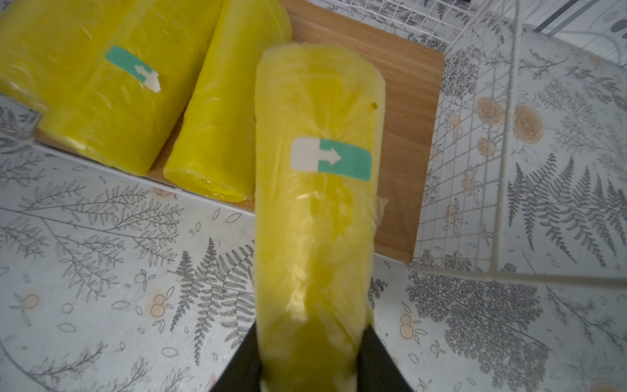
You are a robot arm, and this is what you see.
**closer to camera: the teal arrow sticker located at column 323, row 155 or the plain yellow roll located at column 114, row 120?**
teal arrow sticker

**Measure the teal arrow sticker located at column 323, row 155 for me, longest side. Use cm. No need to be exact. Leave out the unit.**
3

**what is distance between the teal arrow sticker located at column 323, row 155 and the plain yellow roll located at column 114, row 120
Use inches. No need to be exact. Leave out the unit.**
5

